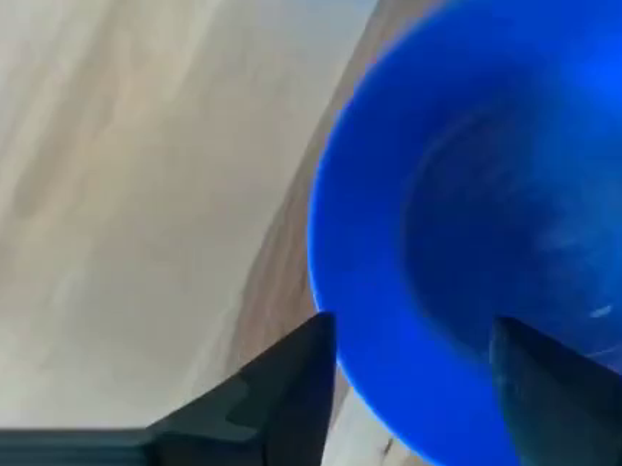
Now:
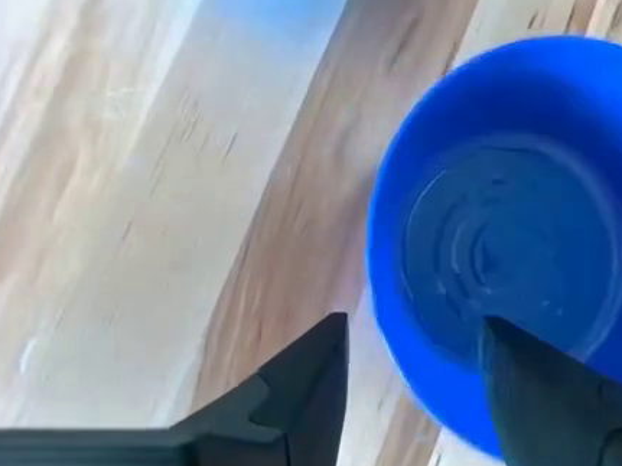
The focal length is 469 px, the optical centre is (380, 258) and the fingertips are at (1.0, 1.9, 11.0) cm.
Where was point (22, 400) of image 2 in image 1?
[47, 354]
